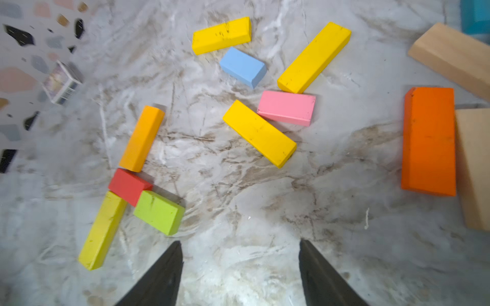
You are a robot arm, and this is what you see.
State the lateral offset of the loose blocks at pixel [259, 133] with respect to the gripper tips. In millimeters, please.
right 19 millimeters

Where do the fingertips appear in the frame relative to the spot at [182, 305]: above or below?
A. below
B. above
B

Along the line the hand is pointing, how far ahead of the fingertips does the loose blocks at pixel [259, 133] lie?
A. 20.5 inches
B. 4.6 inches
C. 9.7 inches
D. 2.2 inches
B

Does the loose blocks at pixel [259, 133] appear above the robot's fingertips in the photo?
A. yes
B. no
A

